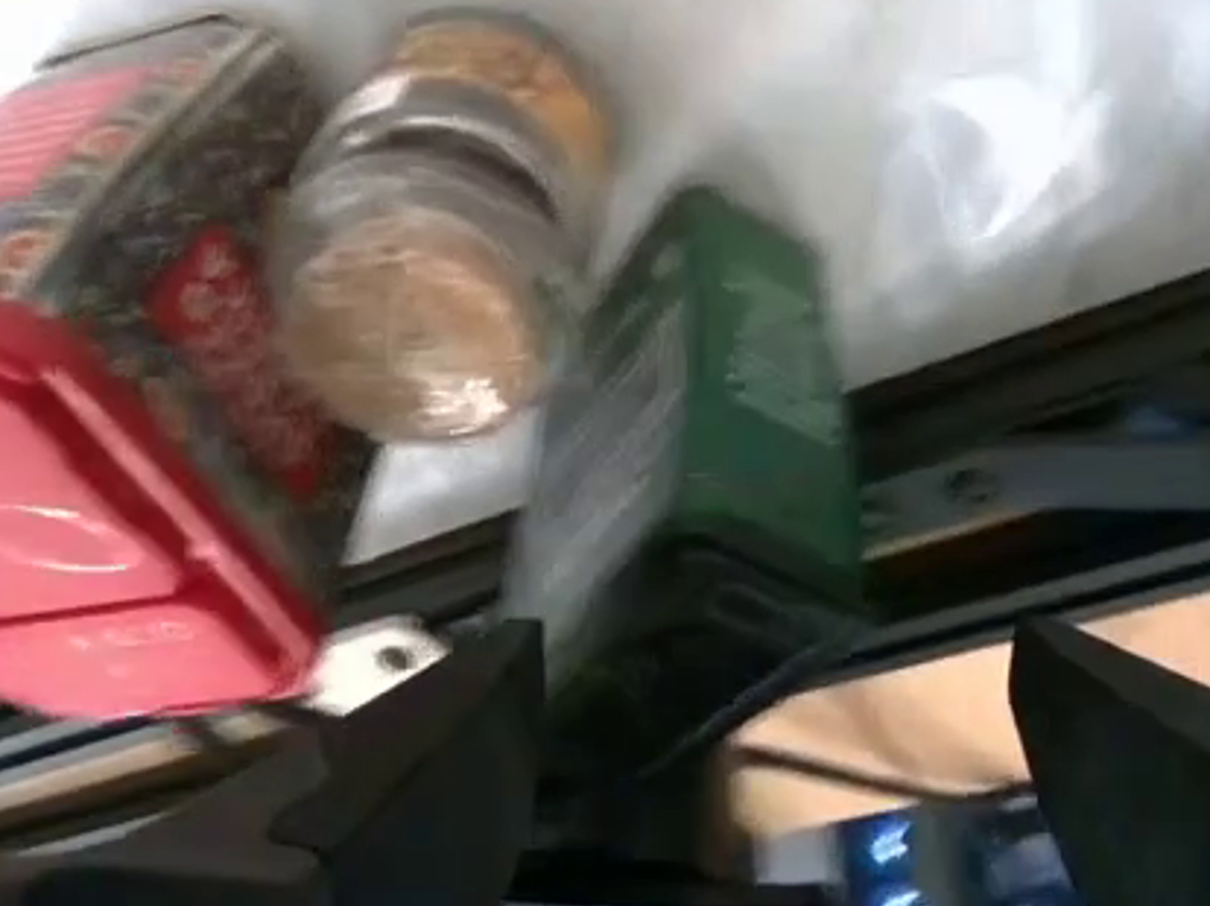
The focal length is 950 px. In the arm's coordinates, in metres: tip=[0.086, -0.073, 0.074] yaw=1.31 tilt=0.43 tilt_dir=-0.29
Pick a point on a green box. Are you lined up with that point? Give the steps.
Green box: at (717, 393)
Where the gripper would land: (759, 283)
Error right in the image ≈ -0.008 m
Error up in the image ≈ 0.017 m (measured in the arm's xy plane; from this camera angle, the point appears below the landing spot)
Image right, in the arm's axes = (cos(yaw), sin(yaw)) = (cos(1.31), sin(1.31)) = (0.258, 0.966)
Image up, in the arm's axes = (-sin(yaw), cos(yaw)) = (-0.966, 0.258)
Move = error right × image right + error up × image up = -0.008 × (0.258, 0.966) + 0.017 × (-0.966, 0.258) = (-0.018, -0.003) m
Goal = tip + move = (0.086, -0.073) + (-0.018, -0.003) = (0.068, -0.076) m
Distance to move = √((-0.018)² + (-0.003)²) = 0.018 m
Lined up (within 0.02 m)? 0.018 < 0.02, so yes
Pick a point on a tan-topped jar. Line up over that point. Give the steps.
Tan-topped jar: at (439, 249)
Where the gripper would land: (759, 283)
Error right in the image ≈ -0.038 m
Error up in the image ≈ 0.037 m
Image right, in the arm's axes = (cos(yaw), sin(yaw)) = (cos(1.31), sin(1.31)) = (0.258, 0.966)
Image up, in the arm's axes = (-sin(yaw), cos(yaw)) = (-0.966, 0.258)
Move = error right × image right + error up × image up = -0.038 × (0.258, 0.966) + 0.037 × (-0.966, 0.258) = (-0.046, -0.027) m
Goal = tip + move = (0.086, -0.073) + (-0.046, -0.027) = (0.040, -0.100) m
Distance to move = √((-0.046)² + (-0.027)²) = 0.053 m
Lined up before moving (within 0.02 m)? 0.053 ≥ 0.02, so no
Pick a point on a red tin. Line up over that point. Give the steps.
Red tin: at (74, 393)
Where the gripper would land: (759, 283)
Error right in the image ≈ -0.070 m
Error up in the image ≈ 0.035 m (measured in the arm's xy plane; from this camera angle, the point appears below the landing spot)
Image right, in the arm's axes = (cos(yaw), sin(yaw)) = (cos(1.31), sin(1.31)) = (0.258, 0.966)
Image up, in the arm's axes = (-sin(yaw), cos(yaw)) = (-0.966, 0.258)
Move = error right × image right + error up × image up = -0.070 × (0.258, 0.966) + 0.035 × (-0.966, 0.258) = (-0.052, -0.059) m
Goal = tip + move = (0.086, -0.073) + (-0.052, -0.059) = (0.034, -0.132) m
Distance to move = √((-0.052)² + (-0.059)²) = 0.079 m
Lined up before moving (within 0.02 m)? 0.079 ≥ 0.02, so no
